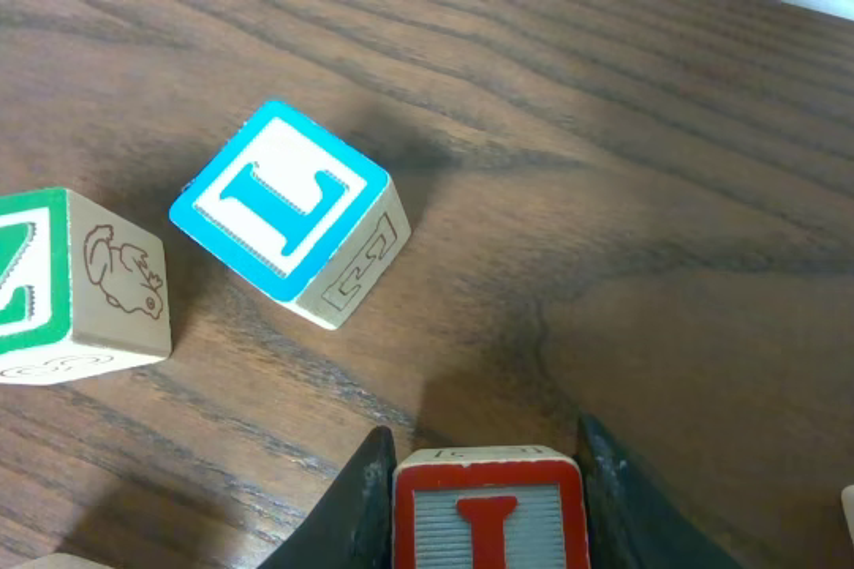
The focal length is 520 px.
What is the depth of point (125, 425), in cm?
11.2
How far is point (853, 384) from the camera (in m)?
0.11
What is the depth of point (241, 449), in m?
0.11
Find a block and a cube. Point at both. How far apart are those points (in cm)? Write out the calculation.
Block: at (68, 263), depth ~ 9.0 cm
Cube: at (489, 514), depth ~ 7.7 cm
Difference across the image ~ 8.4 cm
Depth difference = 9.0 - 7.7 = 1.3 cm
Total distance = sqrt(difference across the image**2 + depth difference**2) = sqrt(8.4**2 + 1.3**2) = 8.5 cm
